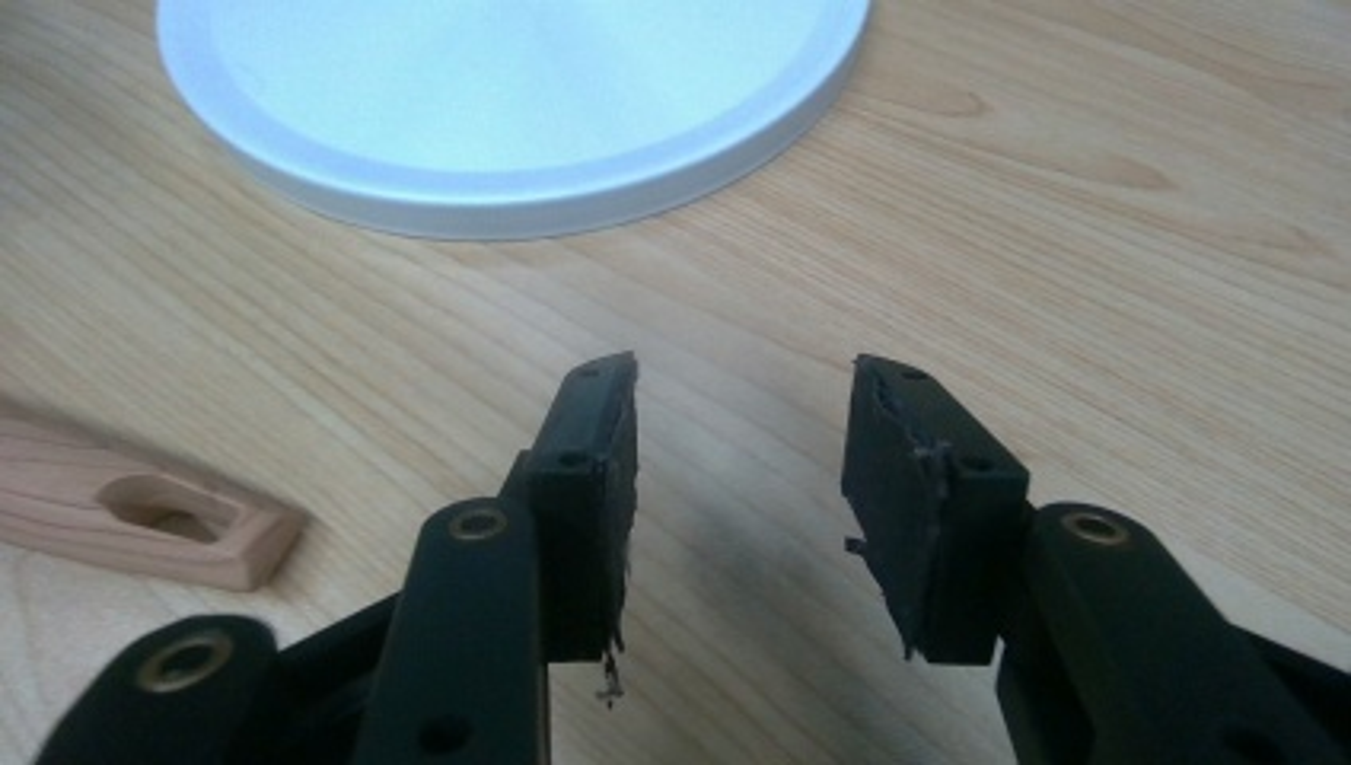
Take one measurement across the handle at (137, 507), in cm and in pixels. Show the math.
Physical size ~ 1.9 cm
Endpoints: (117, 568), (153, 459)
Size in the image = sqrt((153 - 117)**2 + (568 - 459)**2) = 115 px
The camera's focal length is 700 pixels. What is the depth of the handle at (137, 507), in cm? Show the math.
Distance = focal length * physical size / size in the image = 700 * 1.9 / 115 = 11.6 cm
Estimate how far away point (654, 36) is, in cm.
19.0
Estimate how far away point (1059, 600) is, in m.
0.062
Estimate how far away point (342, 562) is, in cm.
13.1
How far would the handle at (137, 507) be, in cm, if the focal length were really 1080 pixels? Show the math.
Distance = focal length * physical size / size in the image = 1080 * 1.9 / 115 = 17.8 cm
